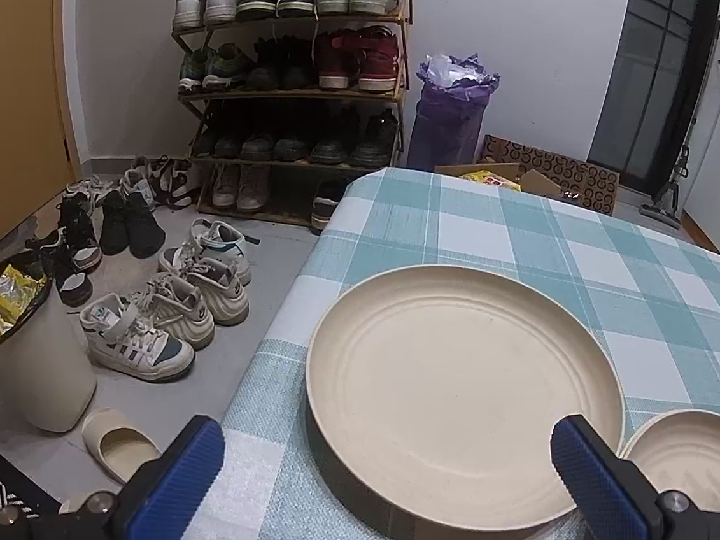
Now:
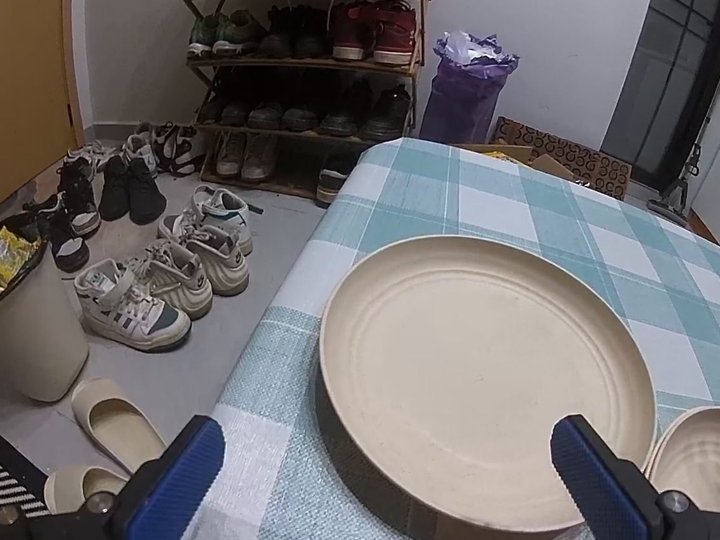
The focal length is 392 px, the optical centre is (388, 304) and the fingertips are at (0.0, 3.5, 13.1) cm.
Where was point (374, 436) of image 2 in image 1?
[357, 452]
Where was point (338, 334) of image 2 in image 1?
[324, 362]
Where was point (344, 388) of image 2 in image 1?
[330, 411]
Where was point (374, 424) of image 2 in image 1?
[357, 442]
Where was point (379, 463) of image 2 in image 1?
[361, 476]
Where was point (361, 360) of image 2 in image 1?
[345, 385]
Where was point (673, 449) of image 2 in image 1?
[644, 452]
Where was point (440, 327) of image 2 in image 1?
[420, 351]
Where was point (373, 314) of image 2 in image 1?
[356, 341]
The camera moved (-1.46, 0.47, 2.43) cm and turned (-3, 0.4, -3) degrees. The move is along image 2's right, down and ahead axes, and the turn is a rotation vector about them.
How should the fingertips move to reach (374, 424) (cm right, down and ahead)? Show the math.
Same point in image 1: (357, 442)
Lens distortion: small
Without the rotation = (357, 442) rotated by (3, -0.4, 3) degrees = (348, 418)
Parallax in x = 348 − 374 = -26 px
Pixels from centre = 348 − 388 = -40 px
Depth = (focal length × move right − pixels from centre × move ahead) / parallax = (392 × (-1.46) − (-40) × 2.43) / (-26) = (-572.32 − (-97.2)) / (-26) = -475.12 / (-26) = 18.3 cm
Right of the camera ≈ -0.7 cm
Down from the camera ≈ 5.8 cm
From the fingertips = (right, down, depth) − fingertips = (-0.7, 5.8, 18.3) − (0.0, 3.5, 13.1) = (-0.7, 2.3, 5.2) cm
Between the fingers? no
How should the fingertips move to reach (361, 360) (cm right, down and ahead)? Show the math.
Same point in image 1: (345, 385)
Lens distortion: small
Without the rotation = (345, 385) rotated by (3, -0.4, 3) degrees = (339, 361)
Parallax in x = 339 − 361 = -22 px
Pixels from centre = 339 − 388 = -49 px
Depth = (focal length × move right − pixels from centre × move ahead) / parallax = (392 × (-1.46) − (-49) × 2.43) / (-22) = (-572.32 − (-119.07)) / (-22) = -453.25 / (-22) = 20.6 cm
Right of the camera = (x − centre x) × depth / focal length = (361 − 388) × 20.6 / 392 = -1.4 cm
Down from the camera = (y − centre y) × depth / focal length = (360 − 304) × 20.6 / 392 = 2.9 cm
From the fingertips = (right, down, depth) − fingertips = (-1.4, 2.9, 20.6) − (0.0, 3.5, 13.1) = (-1.4, -0.6, 7.5) cm
Between the fingers? no
